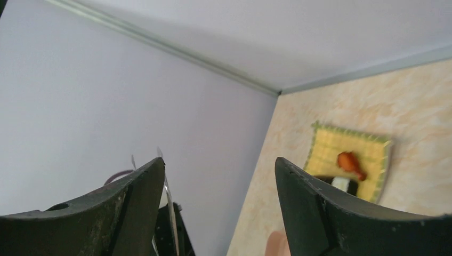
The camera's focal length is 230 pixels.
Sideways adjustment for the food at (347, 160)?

9.3 in to the right

